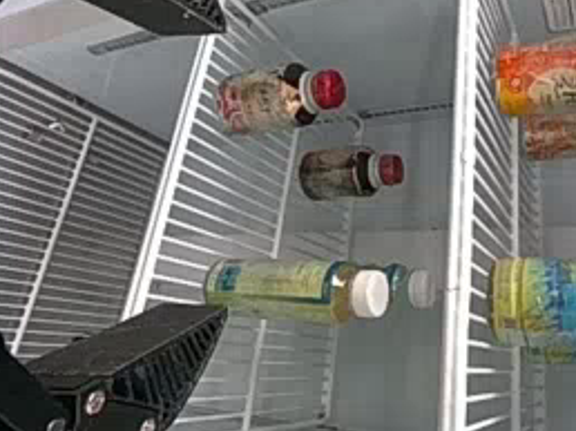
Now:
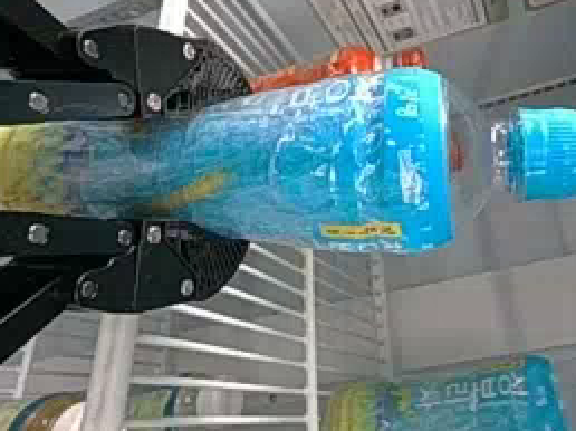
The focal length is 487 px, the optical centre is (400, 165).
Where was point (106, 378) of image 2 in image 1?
[459, 257]
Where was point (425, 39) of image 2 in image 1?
out of view
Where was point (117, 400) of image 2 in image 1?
[466, 272]
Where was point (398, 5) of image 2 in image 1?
out of view
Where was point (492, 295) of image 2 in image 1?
out of view
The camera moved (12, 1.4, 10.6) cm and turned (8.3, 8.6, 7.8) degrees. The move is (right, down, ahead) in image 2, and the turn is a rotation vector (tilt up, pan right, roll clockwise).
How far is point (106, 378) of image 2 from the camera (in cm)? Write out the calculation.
Match in image 1: (459, 257)
Lens distortion: small
Corrected for the turn = (459, 257) rotated by (-8.3, -8.6, -7.8) degrees = (404, 327)
Disparity in x = 404 - 106 = 298 px
Pixels from centre = 404 - 400 = 4 px
Depth = (focal length · move right - pixels from centre · move ahead) / disparity = (487 · 12 - 4 · 10.6) / 298 = (5844 - 42.4) / 298 = 5801.6 / 298 = 19.5 cm
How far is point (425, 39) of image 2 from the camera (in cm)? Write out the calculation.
Match in image 1: out of view, so can't triangulate
Estimated depth ≈ 47.4 cm
